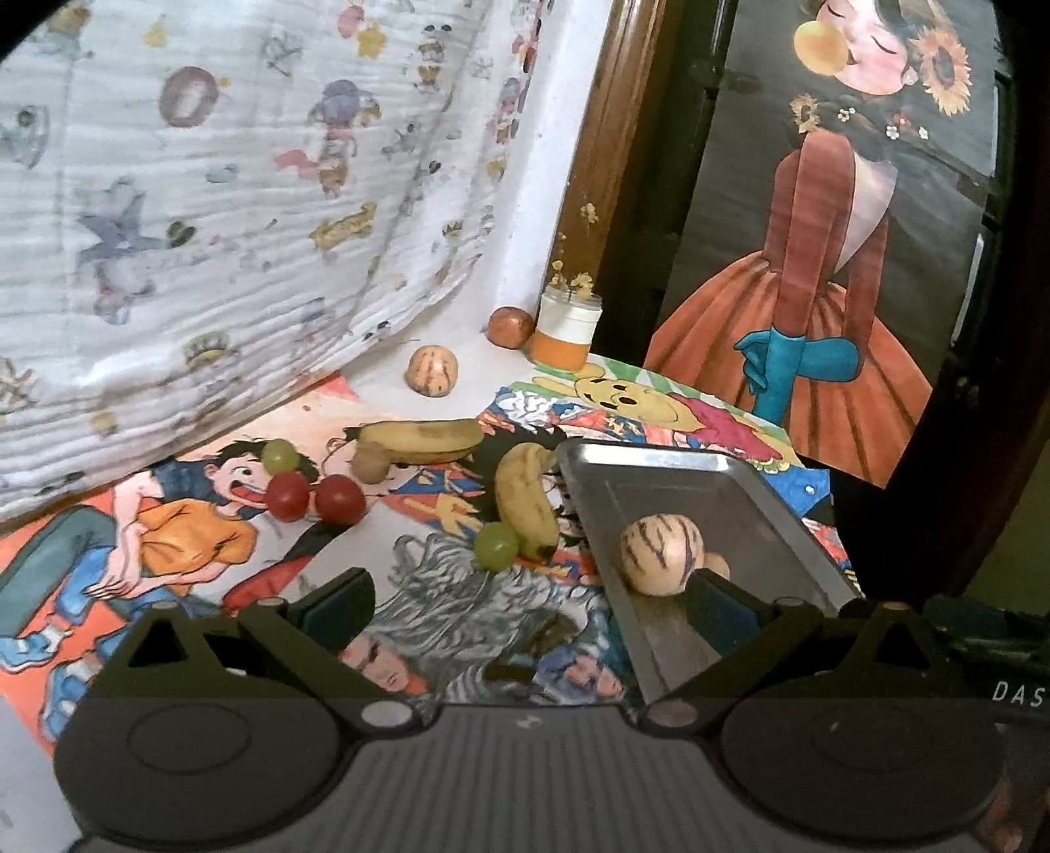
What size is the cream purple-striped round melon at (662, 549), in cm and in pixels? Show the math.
Physical size ≈ 4.9 cm
Edges: (662, 514), (662, 596)
Size in the image = 596 - 514 = 82 px
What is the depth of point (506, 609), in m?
0.253
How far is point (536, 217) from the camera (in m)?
0.681
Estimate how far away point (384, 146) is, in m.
0.311
